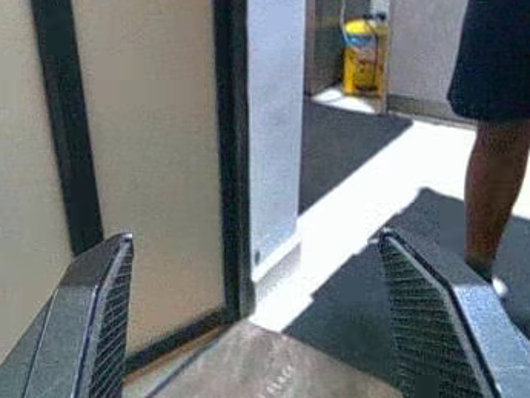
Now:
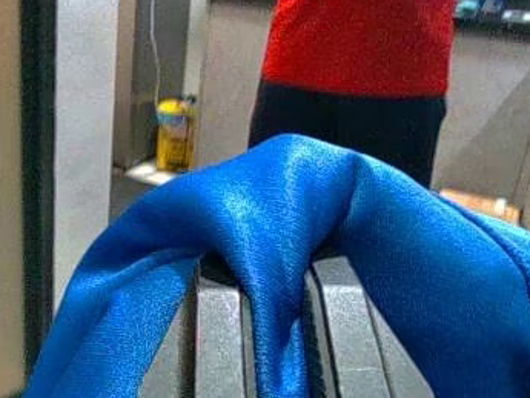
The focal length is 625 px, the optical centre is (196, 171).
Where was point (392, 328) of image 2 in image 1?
out of view
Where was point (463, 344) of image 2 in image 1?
out of view
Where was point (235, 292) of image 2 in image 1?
out of view
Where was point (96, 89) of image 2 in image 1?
[286, 7]
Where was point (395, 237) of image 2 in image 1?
out of view
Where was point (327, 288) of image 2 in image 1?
out of view
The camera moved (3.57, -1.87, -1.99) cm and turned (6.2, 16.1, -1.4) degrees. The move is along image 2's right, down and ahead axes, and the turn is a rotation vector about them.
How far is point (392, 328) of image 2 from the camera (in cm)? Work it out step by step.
Match in image 1: out of view, so can't triangulate
Estimated depth: about 10.3 cm
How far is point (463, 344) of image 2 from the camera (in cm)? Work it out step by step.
Match in image 1: out of view, so can't triangulate
Estimated depth: about 10.1 cm
